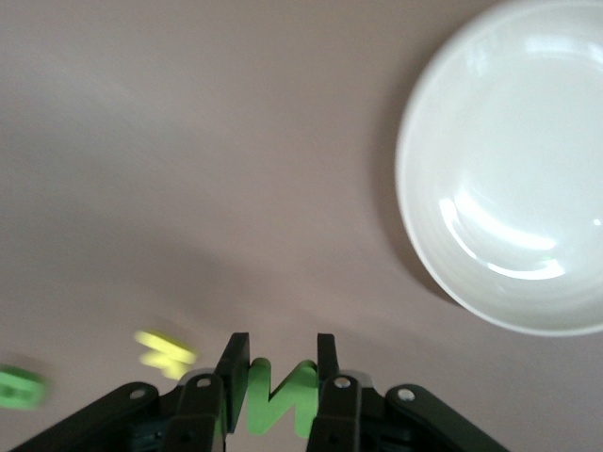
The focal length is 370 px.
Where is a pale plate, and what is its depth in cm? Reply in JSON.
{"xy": [513, 170], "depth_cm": 23.0}
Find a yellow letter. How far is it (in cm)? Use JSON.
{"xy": [164, 349], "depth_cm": 24.1}
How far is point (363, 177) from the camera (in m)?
0.24
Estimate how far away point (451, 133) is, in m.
0.22
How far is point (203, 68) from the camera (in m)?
0.23
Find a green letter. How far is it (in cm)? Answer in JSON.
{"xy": [277, 400], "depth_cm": 14.8}
